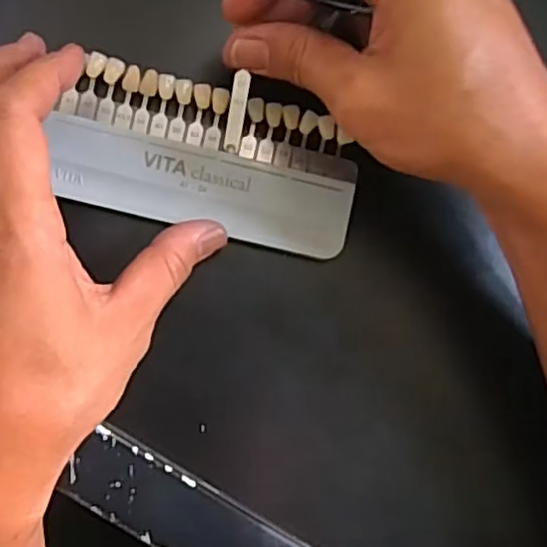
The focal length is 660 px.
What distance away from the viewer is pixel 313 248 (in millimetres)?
308

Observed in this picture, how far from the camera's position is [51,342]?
232 mm

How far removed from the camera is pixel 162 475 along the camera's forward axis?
0.291 metres

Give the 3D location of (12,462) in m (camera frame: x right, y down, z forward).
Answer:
(-0.093, 0.067, 0.231)

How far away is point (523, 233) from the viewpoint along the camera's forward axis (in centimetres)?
25.9

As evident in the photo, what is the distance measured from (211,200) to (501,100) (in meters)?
0.131

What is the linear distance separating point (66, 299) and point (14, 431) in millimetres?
50

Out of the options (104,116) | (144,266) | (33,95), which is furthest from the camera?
(104,116)

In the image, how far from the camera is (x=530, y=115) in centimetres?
23.7

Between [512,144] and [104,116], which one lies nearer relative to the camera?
[512,144]

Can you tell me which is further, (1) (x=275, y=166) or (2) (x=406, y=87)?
(1) (x=275, y=166)

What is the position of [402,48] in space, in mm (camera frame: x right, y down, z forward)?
(44, -79, 232)

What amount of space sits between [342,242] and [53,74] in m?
0.146

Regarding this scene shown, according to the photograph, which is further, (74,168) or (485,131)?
(74,168)

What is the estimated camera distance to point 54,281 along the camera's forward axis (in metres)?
0.233

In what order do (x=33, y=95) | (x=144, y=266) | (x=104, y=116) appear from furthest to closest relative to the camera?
(x=104, y=116), (x=144, y=266), (x=33, y=95)

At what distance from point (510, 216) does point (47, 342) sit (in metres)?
0.178

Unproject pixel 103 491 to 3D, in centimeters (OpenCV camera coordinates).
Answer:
(-7.5, 9.5, 28.7)

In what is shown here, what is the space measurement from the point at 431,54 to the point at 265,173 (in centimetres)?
10.3

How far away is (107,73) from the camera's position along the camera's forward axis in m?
0.296

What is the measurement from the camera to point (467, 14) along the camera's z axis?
0.227 m

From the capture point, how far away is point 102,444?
0.947 ft
